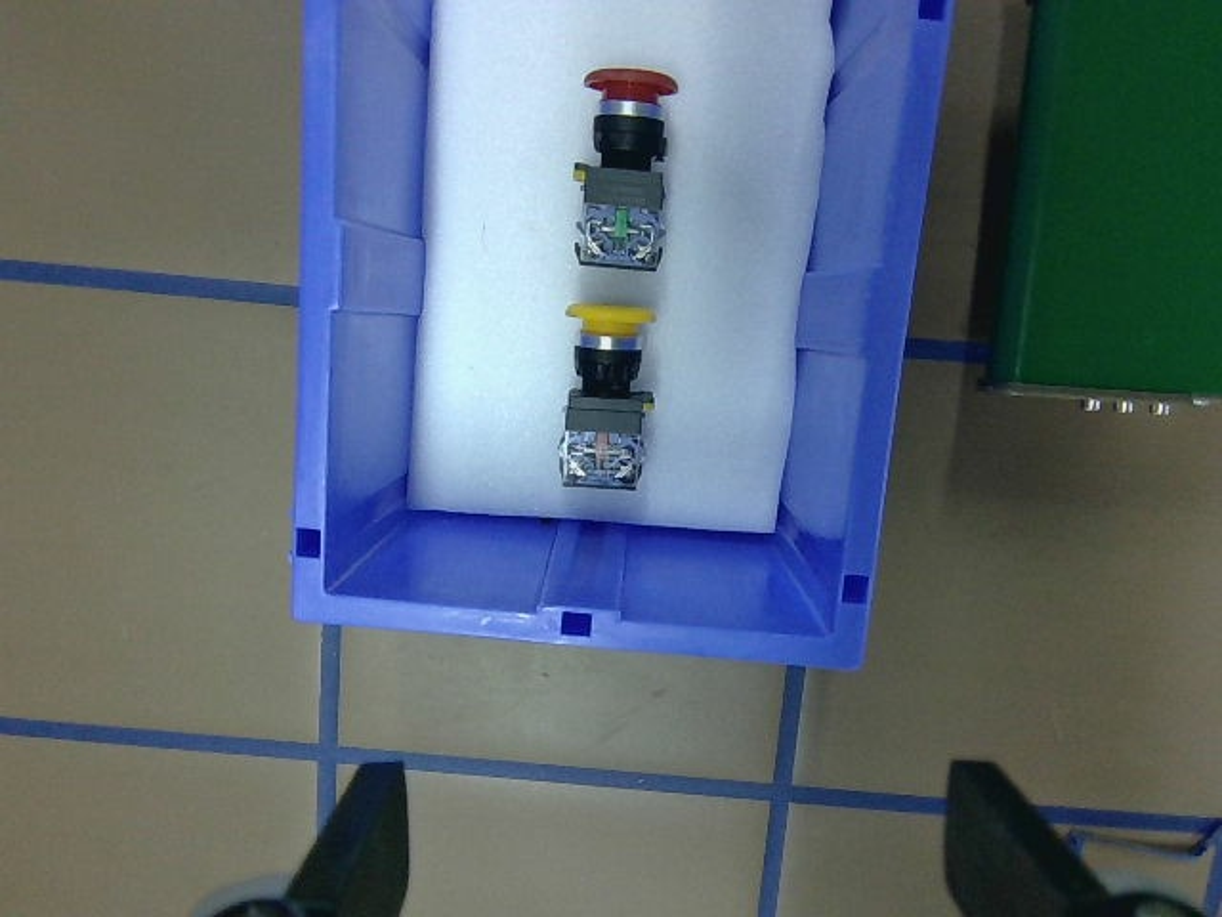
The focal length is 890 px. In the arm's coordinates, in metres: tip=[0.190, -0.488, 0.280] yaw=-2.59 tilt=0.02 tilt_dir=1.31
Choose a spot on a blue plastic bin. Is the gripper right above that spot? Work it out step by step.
Blue plastic bin: pixel (783, 597)
Where the gripper would land: (654, 518)
Offset right in the image ≈ 0.049 m
Offset up in the image ≈ -0.018 m
Image right, in the arm's axes = (cos(yaw), sin(yaw)) = (cos(-2.59), sin(-2.59)) = (-0.852, -0.524)
Image up, in the arm's axes = (-sin(yaw), cos(yaw)) = (0.524, -0.852)
Move = offset right · image right + offset up · image up = 0.049 · (-0.852, -0.524) + (-0.018) · (0.524, -0.852) = (-0.051, -0.010) m
Target = tip + move = (0.190, -0.488) + (-0.051, -0.010) = (0.139, -0.498) m
Distance to move = √((-0.051)² + (-0.010)²) = 0.052 m
Lined up (within 0.02 m)? 0.052 ≥ 0.02, so no
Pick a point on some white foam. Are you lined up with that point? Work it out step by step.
White foam: pixel (510, 106)
Where the gripper would land: (654, 518)
Offset right in the image ≈ -0.060 m
Offset up in the image ≈ 0.183 m
Image right, in the arm's axes = (cos(yaw), sin(yaw)) = (cos(-2.59), sin(-2.59)) = (-0.852, -0.524)
Image up, in the arm's axes = (-sin(yaw), cos(yaw)) = (0.524, -0.852)
Move = offset right · image right + offset up · image up = -0.060 · (-0.852, -0.524) + 0.183 · (0.524, -0.852) = (0.147, -0.124) m
Target = tip + move = (0.190, -0.488) + (0.147, -0.124) = (0.337, -0.612) m
Distance to move = √(0.147² + (-0.124)²) = 0.192 m
Lined up (within 0.02 m)? 0.192 ≥ 0.02, so no
